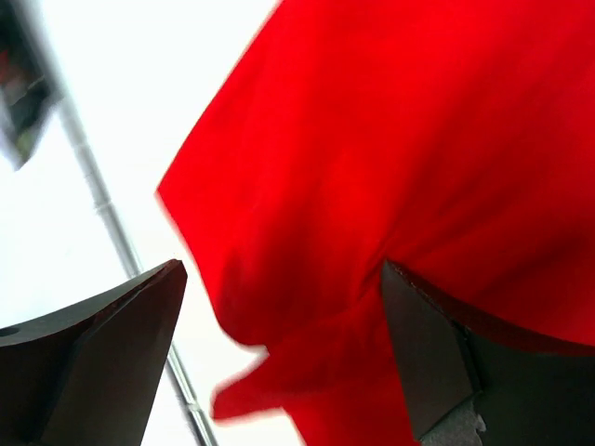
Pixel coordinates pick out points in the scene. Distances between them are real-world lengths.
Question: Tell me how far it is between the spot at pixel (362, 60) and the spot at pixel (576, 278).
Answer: Estimated: 105 mm.

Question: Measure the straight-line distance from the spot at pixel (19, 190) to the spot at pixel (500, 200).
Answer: Around 427 mm, point to point.

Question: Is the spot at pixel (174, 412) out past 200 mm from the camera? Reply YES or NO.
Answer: YES.

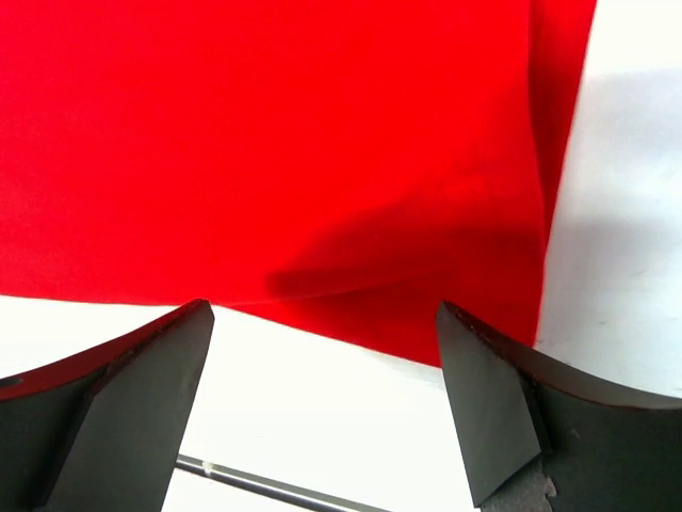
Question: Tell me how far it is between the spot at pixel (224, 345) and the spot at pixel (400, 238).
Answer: Estimated: 135 mm.

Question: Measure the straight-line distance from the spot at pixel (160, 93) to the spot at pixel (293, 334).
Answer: Around 128 mm, point to point.

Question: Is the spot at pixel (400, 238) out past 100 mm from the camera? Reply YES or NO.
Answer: YES.

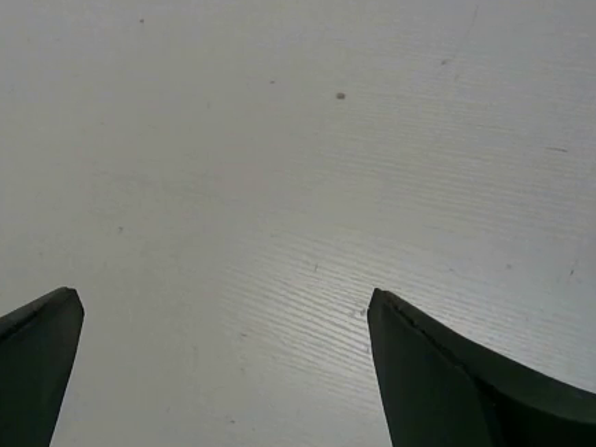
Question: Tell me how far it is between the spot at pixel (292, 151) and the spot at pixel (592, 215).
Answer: Estimated: 187 mm.

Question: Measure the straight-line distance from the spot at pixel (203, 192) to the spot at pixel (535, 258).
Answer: Around 217 mm, point to point.

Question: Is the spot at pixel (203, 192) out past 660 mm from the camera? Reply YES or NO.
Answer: NO.

